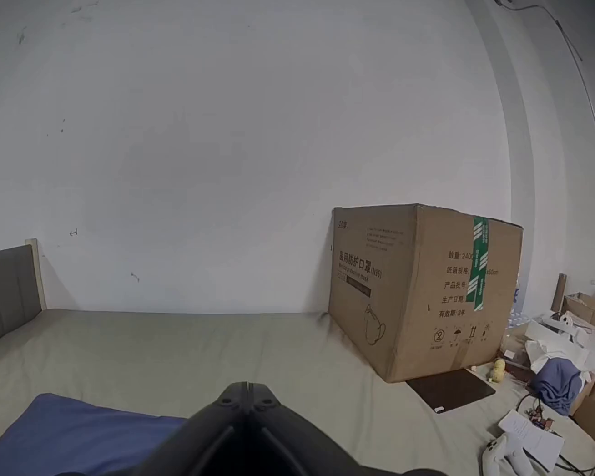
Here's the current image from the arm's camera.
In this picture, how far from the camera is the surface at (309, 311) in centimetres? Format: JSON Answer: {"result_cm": 122.9}
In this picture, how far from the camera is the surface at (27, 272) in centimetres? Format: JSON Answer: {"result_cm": 76.6}
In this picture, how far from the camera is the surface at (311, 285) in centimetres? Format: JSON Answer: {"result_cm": 122.2}
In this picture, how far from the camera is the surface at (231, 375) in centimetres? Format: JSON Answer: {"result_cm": 62.8}
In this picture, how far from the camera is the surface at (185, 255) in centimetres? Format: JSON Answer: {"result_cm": 107.5}
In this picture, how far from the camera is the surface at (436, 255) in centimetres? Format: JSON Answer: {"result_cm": 63.6}
